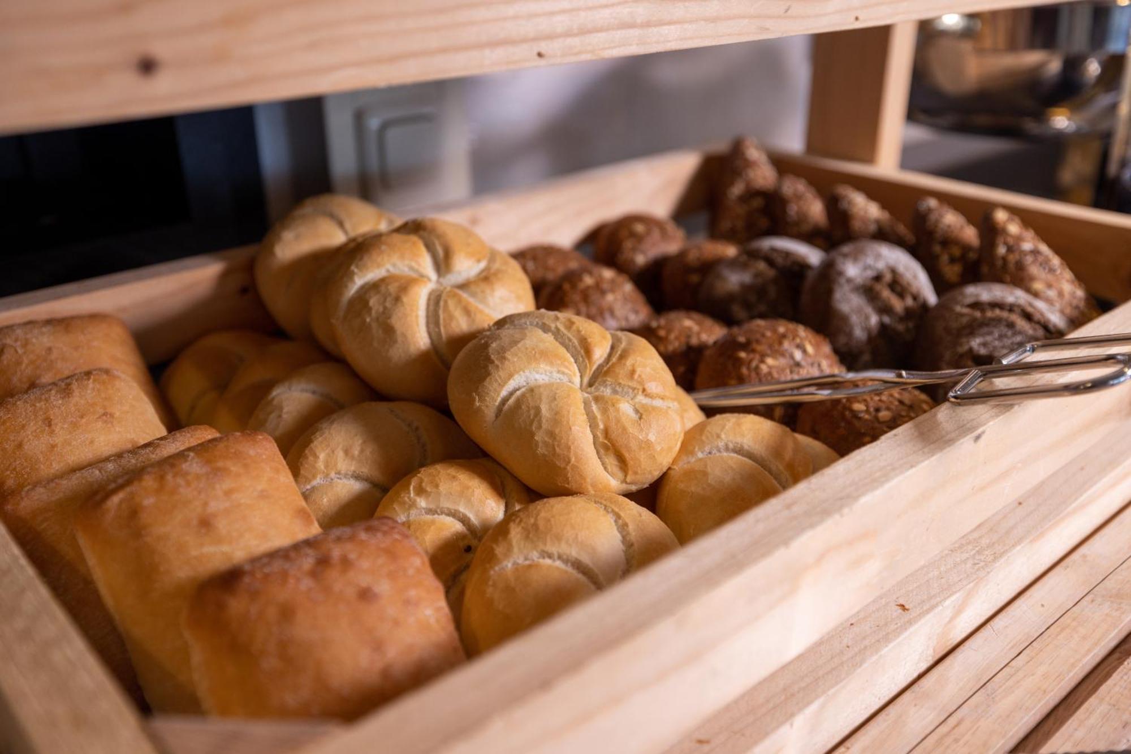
How much jaw opening does the flour-dusted dark roll @ [868, 302] require? No need to be exact. Answer: 8 cm.
I'm about to grab the dark multigrain roll @ [765, 359]. How wide is it? No need to be exact. Answer: 7 cm.
Measure the width of the bread roll @ [185, 546] from the image. No need to be exact. Answer: 9 cm.
I'd like to know which is nearer the camera: the flour-dusted dark roll @ [868, 302] or the bread roll @ [185, 546]. Answer: The bread roll.
